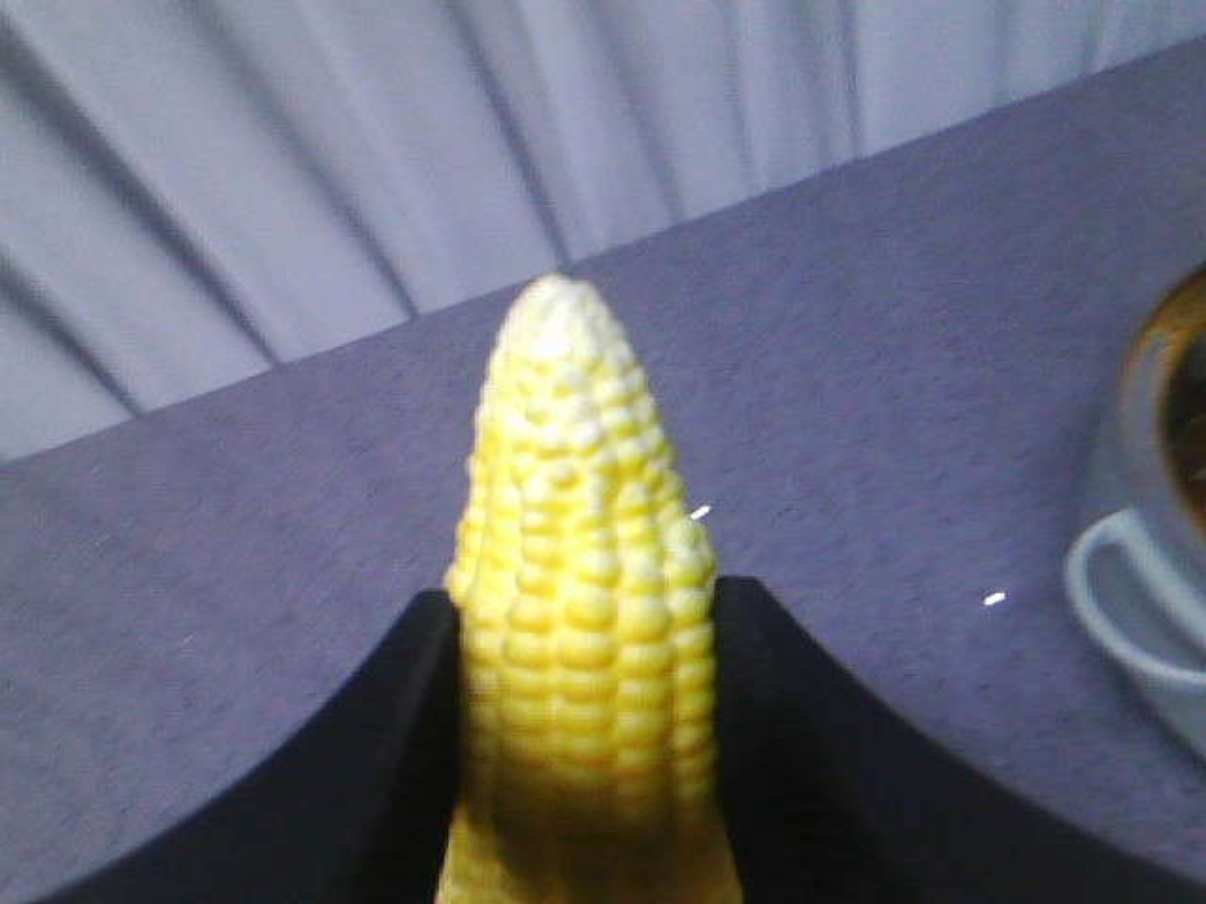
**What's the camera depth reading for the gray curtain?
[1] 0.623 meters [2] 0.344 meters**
1

